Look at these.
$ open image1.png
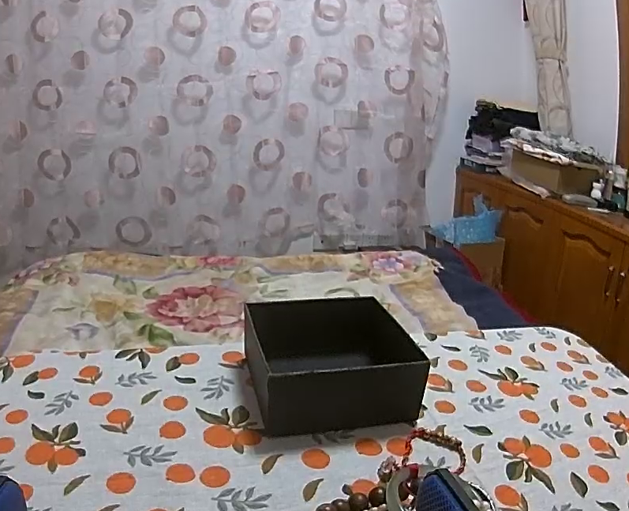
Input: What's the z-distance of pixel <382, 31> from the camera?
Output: ~211.9cm
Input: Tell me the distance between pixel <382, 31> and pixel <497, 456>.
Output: ~216.0cm
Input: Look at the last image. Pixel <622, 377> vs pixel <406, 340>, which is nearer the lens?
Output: Pixel <406, 340>
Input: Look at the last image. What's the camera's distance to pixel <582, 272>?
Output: ~158.9cm
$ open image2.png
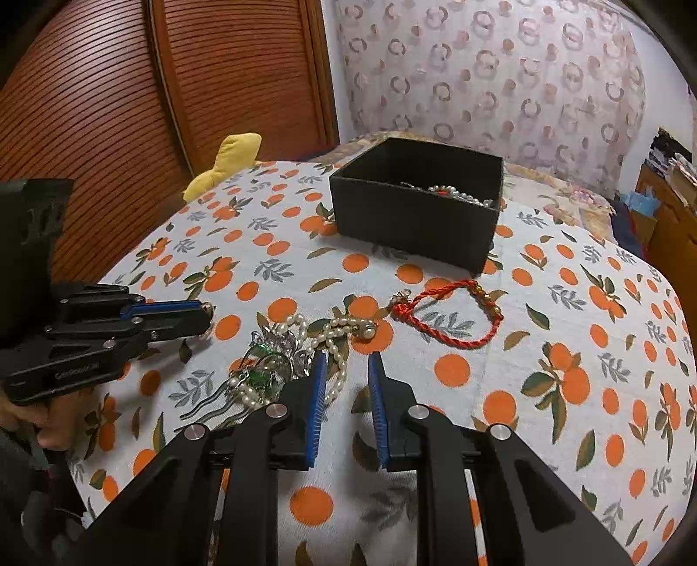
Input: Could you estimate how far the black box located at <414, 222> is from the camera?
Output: ~18.5cm
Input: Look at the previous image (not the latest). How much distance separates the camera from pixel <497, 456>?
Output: ~33.8cm
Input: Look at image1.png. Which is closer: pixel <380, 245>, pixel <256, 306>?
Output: Pixel <256, 306>
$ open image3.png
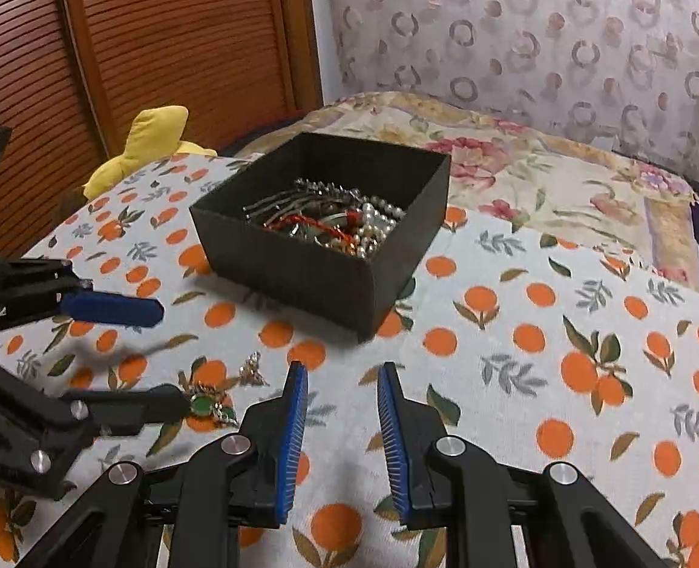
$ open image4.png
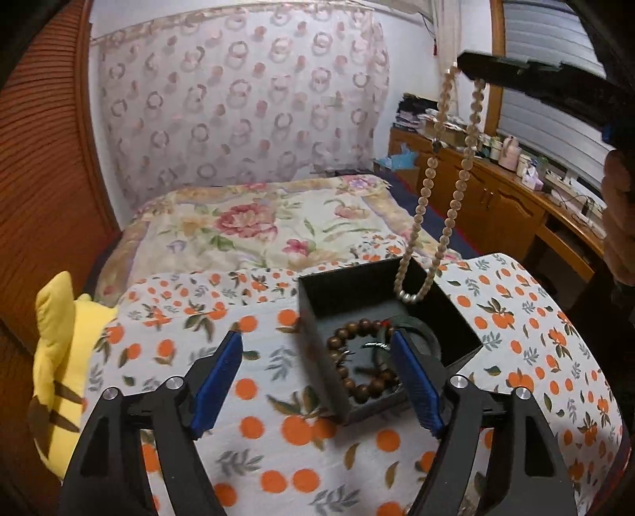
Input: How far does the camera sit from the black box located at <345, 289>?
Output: ~24.4cm
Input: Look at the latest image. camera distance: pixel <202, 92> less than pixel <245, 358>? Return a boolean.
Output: False
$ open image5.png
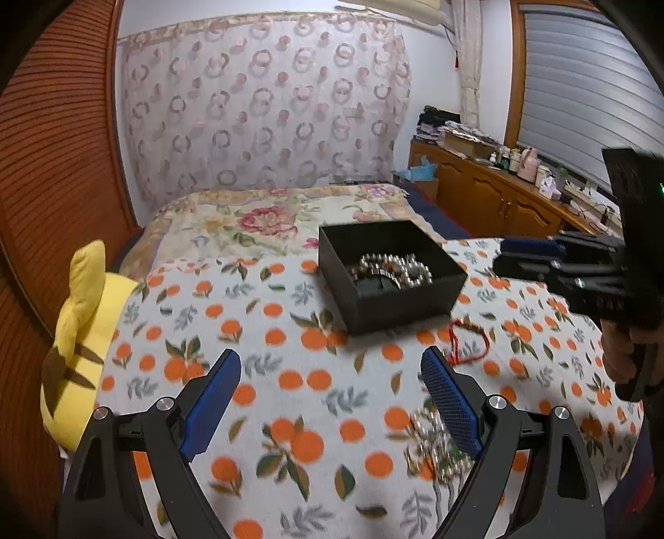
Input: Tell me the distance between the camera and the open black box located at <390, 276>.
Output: ~29.6cm
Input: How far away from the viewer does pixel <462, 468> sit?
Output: ~14.0cm
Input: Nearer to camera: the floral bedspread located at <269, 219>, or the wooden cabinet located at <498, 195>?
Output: The floral bedspread
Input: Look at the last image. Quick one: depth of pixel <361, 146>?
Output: ~190.2cm
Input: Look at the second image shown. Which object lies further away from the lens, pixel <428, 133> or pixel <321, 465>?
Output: Pixel <428, 133>
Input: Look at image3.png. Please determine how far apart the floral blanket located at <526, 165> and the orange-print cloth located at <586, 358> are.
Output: ~92.3cm
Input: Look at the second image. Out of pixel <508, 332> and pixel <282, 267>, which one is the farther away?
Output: Pixel <282, 267>
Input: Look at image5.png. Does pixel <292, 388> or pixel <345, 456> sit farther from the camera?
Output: Pixel <292, 388>
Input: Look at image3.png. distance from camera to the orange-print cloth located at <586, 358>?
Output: ~17.9cm
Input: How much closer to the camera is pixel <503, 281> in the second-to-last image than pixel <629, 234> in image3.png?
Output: 37.6cm
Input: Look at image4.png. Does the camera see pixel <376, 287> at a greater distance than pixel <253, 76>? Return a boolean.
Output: False
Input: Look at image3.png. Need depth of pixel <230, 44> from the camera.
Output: ~92.2cm
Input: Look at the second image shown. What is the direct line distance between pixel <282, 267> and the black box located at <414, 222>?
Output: ~11.0cm
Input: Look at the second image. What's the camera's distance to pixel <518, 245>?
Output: ~20.5cm
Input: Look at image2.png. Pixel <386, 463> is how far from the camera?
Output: ~6.6cm
